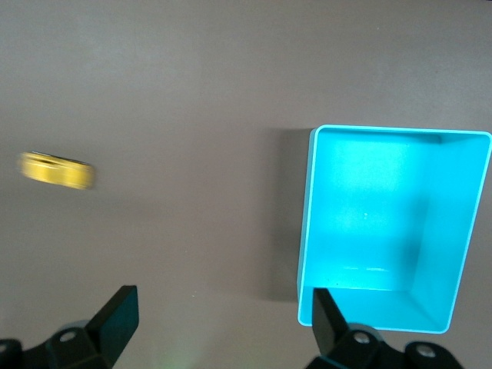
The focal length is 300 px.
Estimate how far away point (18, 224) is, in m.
0.563
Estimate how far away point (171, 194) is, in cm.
53.7
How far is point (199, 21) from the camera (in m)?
0.469
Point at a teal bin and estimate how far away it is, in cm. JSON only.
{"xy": [392, 200], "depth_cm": 52.0}
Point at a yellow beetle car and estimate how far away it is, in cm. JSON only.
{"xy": [41, 167], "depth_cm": 51.7}
